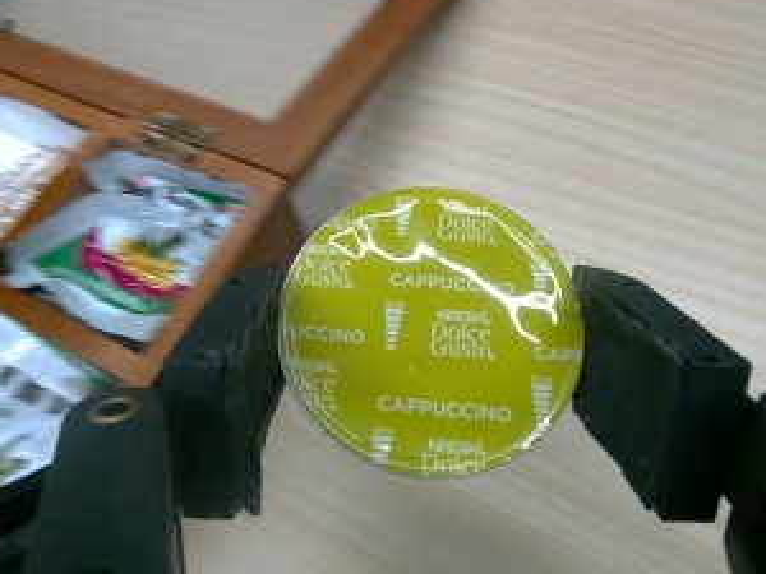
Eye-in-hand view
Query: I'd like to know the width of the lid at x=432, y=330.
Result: Best guess: 1.8 in.
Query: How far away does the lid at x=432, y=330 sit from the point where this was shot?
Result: 3.3 in or so.
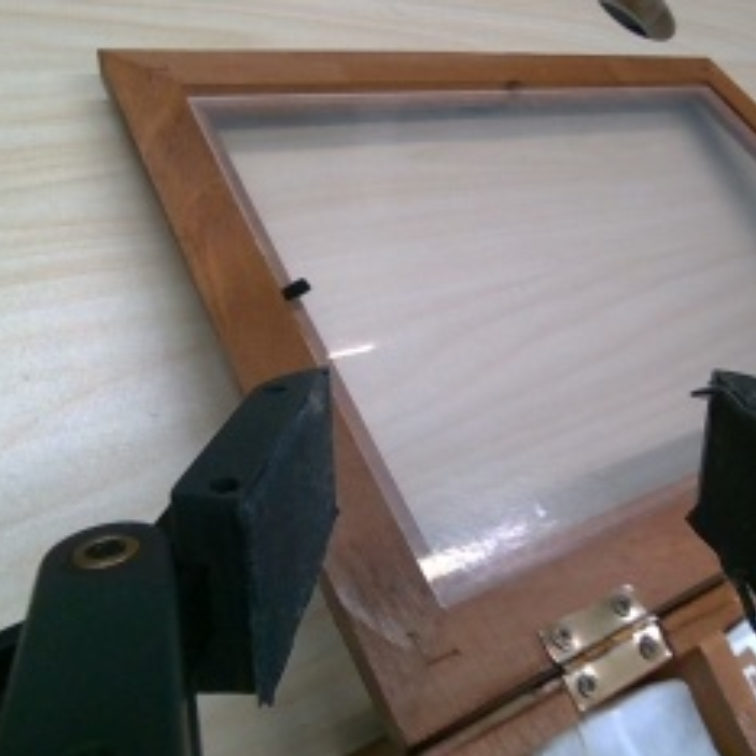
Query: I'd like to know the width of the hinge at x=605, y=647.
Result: Best guess: 0.6 in.
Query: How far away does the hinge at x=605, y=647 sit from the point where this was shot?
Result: 5.2 in or so.
